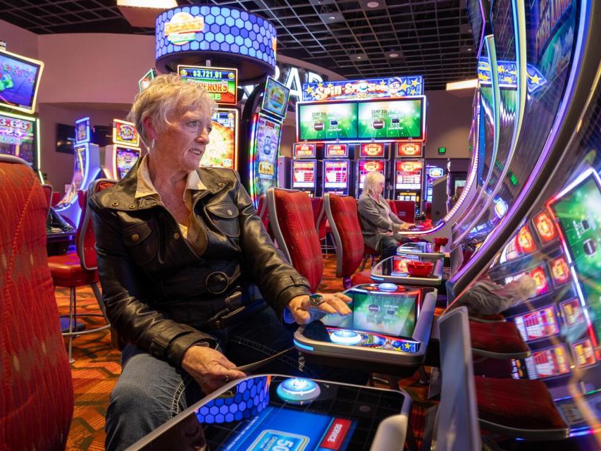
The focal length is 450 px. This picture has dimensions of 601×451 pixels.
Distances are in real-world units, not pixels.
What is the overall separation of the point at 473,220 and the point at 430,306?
2.78ft

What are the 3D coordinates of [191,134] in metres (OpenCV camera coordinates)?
(-0.32, -0.27, 1.34)

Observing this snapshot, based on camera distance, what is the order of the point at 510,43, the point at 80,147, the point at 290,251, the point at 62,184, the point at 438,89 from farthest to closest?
the point at 438,89 > the point at 62,184 > the point at 80,147 > the point at 290,251 > the point at 510,43

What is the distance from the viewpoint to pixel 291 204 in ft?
6.08

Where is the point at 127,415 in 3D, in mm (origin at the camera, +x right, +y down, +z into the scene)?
(-347, 380, 892)

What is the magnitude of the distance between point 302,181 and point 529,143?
7978 mm

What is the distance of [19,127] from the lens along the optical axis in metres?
4.47

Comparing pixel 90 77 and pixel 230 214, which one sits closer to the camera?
pixel 230 214

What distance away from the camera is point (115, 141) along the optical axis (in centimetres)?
793

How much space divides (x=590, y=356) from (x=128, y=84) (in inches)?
384

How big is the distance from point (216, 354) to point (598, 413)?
85 cm

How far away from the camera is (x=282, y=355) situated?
1.14m

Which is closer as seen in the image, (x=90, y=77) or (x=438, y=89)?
(x=90, y=77)

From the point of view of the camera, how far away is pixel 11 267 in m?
0.67

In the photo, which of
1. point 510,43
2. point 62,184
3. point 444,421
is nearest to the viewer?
point 444,421

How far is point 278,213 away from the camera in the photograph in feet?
5.94

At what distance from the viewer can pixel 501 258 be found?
740 millimetres

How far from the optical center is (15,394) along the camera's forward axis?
2.17ft

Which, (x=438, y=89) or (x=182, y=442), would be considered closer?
(x=182, y=442)

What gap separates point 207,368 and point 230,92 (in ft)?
14.7

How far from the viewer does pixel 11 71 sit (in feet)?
14.0

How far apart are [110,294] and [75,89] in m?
9.12

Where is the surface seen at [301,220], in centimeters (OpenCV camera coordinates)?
(0, -2, 193)
